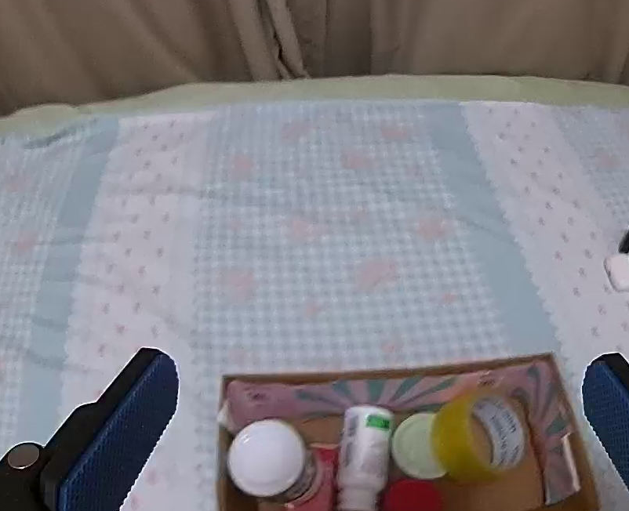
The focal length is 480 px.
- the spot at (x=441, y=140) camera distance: 736 millimetres
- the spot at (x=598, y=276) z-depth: 547 millimetres
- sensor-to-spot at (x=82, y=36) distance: 752 millimetres
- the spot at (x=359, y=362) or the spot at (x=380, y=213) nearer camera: the spot at (x=359, y=362)
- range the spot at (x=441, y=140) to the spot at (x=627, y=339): 420 millimetres
